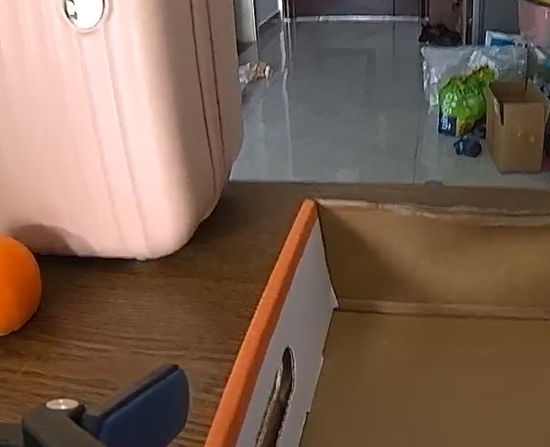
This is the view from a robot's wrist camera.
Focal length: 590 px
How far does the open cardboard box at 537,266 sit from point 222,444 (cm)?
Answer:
19.8cm
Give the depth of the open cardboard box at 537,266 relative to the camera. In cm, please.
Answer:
28.7cm
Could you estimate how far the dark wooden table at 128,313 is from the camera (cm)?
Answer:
34.9cm
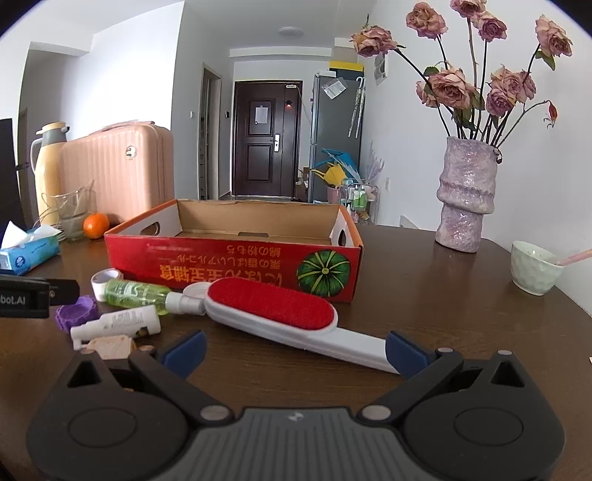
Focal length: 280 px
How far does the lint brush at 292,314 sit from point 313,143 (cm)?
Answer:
300.1cm
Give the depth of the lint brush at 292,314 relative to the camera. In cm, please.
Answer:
23.8cm
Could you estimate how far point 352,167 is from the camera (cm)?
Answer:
248.0cm
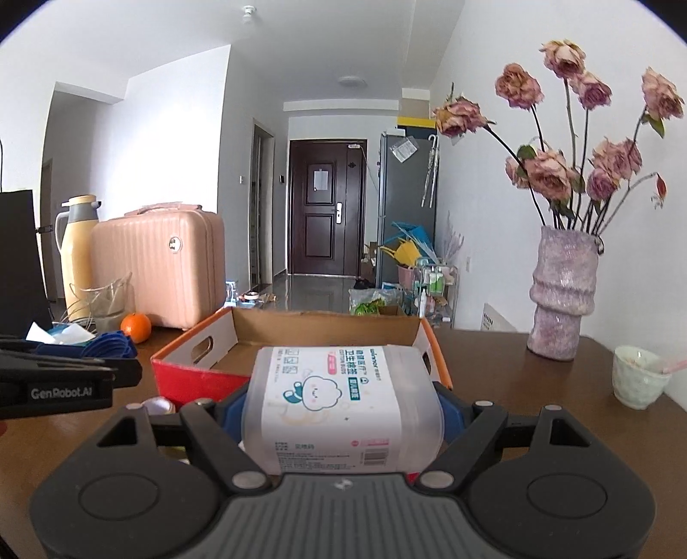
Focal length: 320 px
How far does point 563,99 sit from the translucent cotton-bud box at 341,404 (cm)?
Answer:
113.2cm
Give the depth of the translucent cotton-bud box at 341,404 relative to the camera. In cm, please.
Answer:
11.5cm
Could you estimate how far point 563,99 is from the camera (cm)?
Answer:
66.3cm
